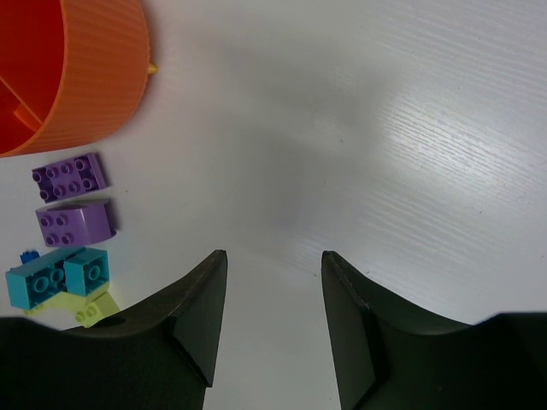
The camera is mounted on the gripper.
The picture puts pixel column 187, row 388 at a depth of 8.2 centimeters.
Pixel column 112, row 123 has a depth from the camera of 23.2 centimeters.
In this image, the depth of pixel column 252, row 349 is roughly 30.6 centimeters.
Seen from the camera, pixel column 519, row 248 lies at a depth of 23.0 centimeters.
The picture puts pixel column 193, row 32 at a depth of 24.2 centimeters.
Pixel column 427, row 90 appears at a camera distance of 21.7 centimeters.
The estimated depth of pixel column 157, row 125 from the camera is 26.8 centimeters.
